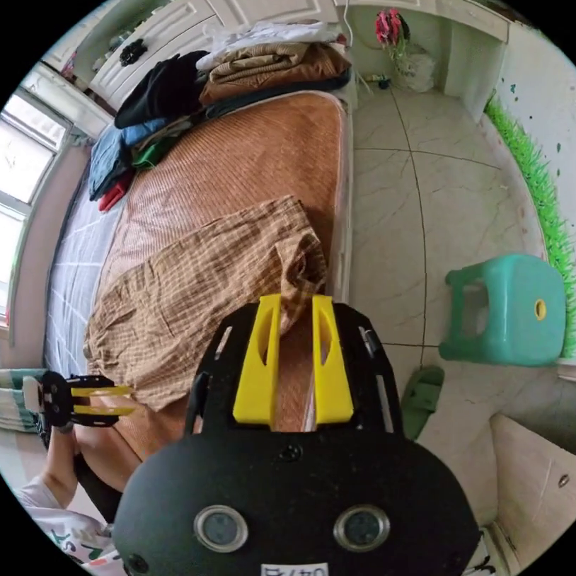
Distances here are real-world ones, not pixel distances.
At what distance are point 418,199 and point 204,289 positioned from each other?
1019 millimetres

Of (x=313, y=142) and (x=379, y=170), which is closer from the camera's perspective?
(x=313, y=142)

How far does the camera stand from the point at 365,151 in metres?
0.954

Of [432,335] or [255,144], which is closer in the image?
[255,144]

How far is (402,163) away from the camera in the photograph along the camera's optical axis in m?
0.867

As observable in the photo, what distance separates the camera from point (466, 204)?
70.8 centimetres

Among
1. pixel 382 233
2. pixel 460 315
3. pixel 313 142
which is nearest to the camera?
pixel 313 142

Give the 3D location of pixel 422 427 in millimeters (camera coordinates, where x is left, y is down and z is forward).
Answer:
(-551, 574, 574)

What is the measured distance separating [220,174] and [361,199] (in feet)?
2.434

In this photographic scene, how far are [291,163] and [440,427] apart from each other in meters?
1.092

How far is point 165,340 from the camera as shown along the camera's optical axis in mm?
318

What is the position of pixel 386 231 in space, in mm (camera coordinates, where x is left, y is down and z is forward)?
(-449, -270, 832)

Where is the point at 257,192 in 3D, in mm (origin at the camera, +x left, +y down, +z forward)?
(58, -176, 348)

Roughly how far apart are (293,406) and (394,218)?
0.914 metres

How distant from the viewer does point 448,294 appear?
2.238ft

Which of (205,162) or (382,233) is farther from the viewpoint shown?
(382,233)

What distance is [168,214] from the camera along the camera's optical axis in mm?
438

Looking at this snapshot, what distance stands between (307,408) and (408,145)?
1375mm

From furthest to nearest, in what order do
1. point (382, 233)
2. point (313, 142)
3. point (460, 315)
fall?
point (382, 233)
point (460, 315)
point (313, 142)

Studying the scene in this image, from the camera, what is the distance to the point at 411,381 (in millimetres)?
658

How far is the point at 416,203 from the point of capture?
0.804 meters

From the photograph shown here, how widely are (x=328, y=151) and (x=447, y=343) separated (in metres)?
0.785

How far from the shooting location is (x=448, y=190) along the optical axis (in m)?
0.754
